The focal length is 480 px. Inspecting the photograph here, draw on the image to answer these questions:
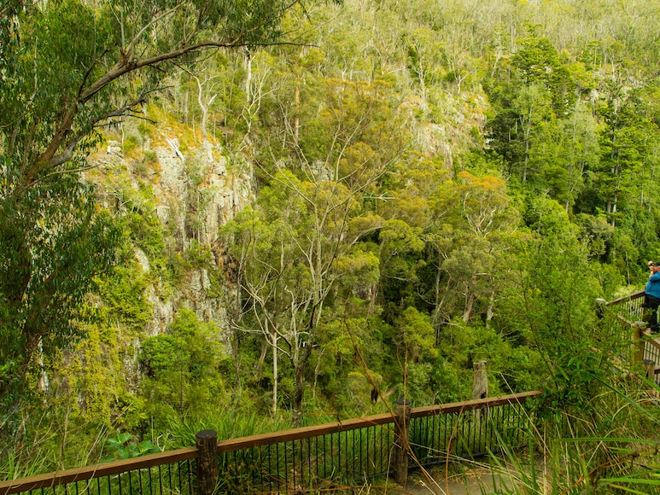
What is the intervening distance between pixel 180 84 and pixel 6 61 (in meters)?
19.9

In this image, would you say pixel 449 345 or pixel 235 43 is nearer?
pixel 235 43

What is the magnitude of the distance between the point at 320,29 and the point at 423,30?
17.0 m

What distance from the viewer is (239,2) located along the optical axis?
6.96 metres

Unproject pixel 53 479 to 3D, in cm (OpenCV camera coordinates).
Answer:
(-164, 138, 286)

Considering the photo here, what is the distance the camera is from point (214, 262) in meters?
21.5

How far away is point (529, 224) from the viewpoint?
33.2 m

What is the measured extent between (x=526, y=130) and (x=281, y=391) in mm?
29815

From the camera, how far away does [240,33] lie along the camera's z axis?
7.12 meters

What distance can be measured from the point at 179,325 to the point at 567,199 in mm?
31457

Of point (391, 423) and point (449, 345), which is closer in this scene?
point (391, 423)

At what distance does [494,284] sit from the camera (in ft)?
71.6

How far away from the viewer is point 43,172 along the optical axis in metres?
6.20

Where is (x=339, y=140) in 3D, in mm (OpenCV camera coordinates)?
(361, -3987, 17731)

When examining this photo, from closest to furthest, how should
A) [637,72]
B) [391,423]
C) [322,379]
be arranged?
1. [391,423]
2. [322,379]
3. [637,72]

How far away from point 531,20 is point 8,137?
71.0 meters

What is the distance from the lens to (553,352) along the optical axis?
441 centimetres

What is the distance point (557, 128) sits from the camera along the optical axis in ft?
132

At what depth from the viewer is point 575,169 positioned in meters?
38.9

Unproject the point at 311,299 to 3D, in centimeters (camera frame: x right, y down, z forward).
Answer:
(-67, 187, 1725)

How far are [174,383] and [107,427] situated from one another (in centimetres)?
563

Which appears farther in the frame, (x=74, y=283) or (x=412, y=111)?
(x=412, y=111)

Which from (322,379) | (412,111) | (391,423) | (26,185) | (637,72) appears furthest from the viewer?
(637,72)
